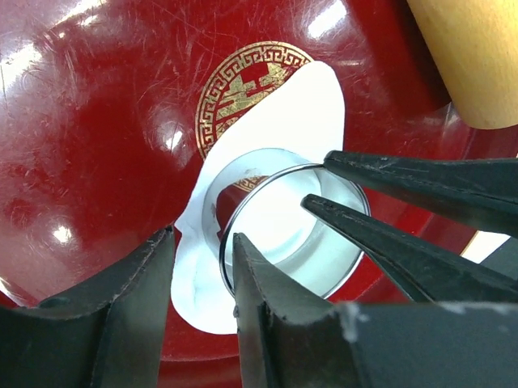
Is the red plate @ (68, 105) at a distance of less than 100 mm from the tips of the gripper fingers? Answer yes or no. Yes
Is the brown wooden rolling pin @ (486, 35) beyond where the jaws end up after a 200 mm advance along their pointing direction? Answer yes or no. No
how far sideways is the brown wooden rolling pin @ (486, 35) from the tool tip Right: 120 mm
